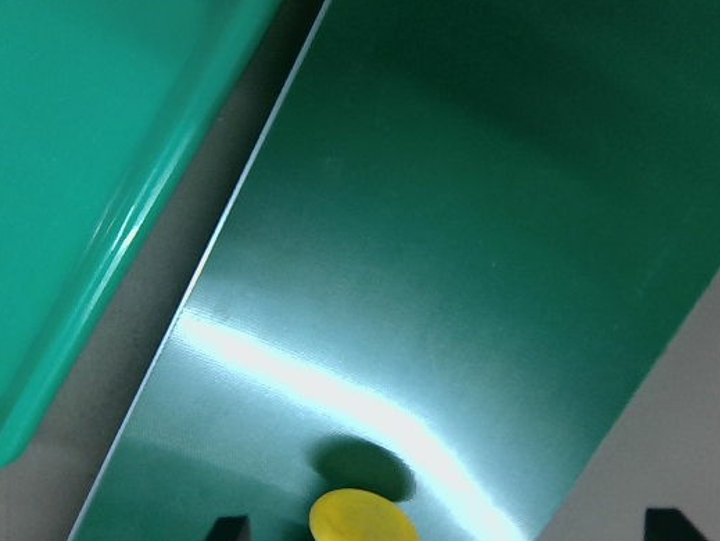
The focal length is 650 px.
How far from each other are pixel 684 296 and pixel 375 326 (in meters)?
0.103

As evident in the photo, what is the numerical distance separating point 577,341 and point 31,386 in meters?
0.207

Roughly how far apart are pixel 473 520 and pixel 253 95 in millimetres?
181

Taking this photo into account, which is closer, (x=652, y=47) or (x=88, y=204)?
(x=652, y=47)

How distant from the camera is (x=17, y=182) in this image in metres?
0.256

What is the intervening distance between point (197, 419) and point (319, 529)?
0.054 metres

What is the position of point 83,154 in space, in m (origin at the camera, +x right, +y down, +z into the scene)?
(-0.105, -0.044, 0.253)

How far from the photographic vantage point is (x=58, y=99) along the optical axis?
9.75 inches

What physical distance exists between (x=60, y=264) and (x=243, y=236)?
0.351ft

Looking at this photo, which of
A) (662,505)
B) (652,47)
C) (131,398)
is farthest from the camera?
(662,505)

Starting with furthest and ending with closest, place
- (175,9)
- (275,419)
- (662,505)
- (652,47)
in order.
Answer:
1. (662,505)
2. (175,9)
3. (275,419)
4. (652,47)

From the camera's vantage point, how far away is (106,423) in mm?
290

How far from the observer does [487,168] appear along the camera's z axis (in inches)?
7.75

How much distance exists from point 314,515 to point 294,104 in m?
0.129

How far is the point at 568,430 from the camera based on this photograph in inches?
8.66

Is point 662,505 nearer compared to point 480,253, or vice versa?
point 480,253

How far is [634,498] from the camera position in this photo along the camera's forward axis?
12.37 inches

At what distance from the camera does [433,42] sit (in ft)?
0.614

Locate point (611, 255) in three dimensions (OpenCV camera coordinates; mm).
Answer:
(81, -5, 204)

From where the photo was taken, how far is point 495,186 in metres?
0.198

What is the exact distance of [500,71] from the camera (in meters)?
0.190

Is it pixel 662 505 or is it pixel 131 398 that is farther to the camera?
pixel 662 505

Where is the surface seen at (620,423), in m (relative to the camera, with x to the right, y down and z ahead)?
(0.126, 0.074, 0.303)
